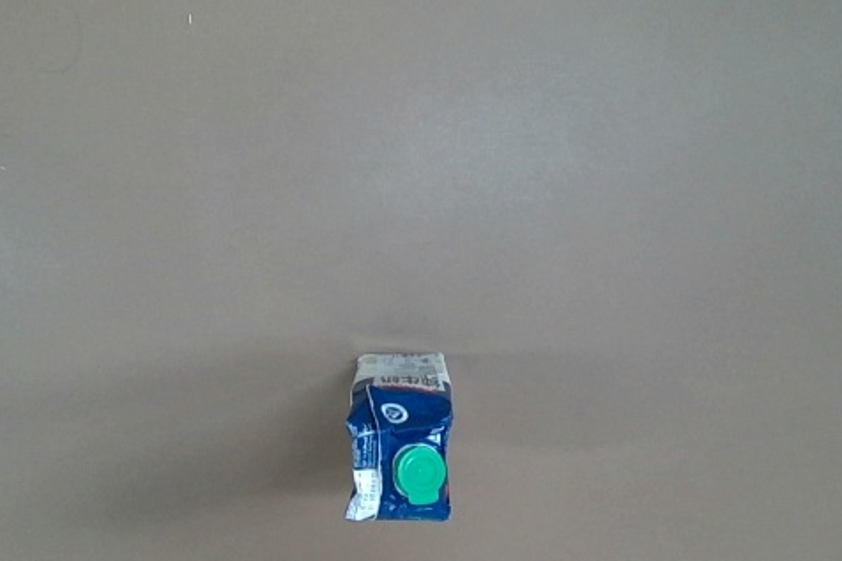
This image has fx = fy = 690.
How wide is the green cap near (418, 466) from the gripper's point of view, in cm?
3.3 centimeters.
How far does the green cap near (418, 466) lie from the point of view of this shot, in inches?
16.4 inches.
